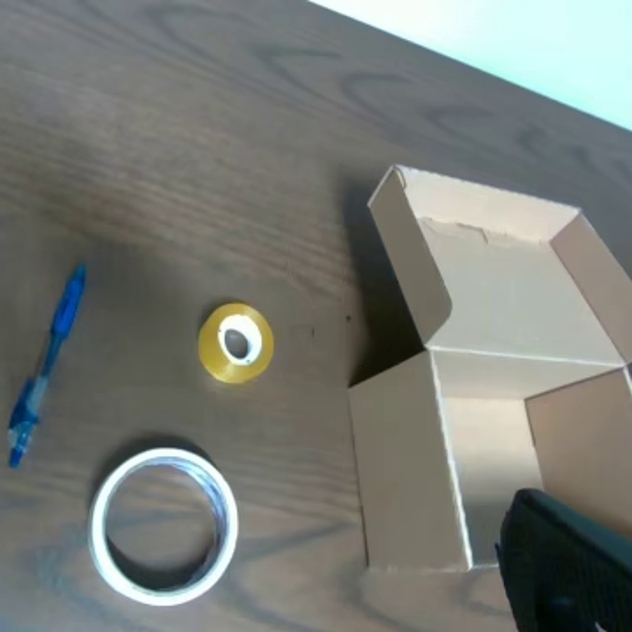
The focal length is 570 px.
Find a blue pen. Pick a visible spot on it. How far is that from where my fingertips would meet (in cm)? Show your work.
Where the fingertips would meet: pixel (227, 518), depth ≈ 9.5 cm
Blue pen: pixel (25, 415), depth ≈ 35.2 cm
Forward = object depth − fingertip depth = 35.2 − 9.5 = 25.7 cm
Right of the fingertips ≈ -12.7 cm
Down from the fingertips ≈ 2.7 cm
Distance = √(forward² + right² + down²) = √(25.7² + (-12.7)² + 2.7²) = 28.8 cm
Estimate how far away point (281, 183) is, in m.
0.506
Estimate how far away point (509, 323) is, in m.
0.416
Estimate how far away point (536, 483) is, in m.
0.485
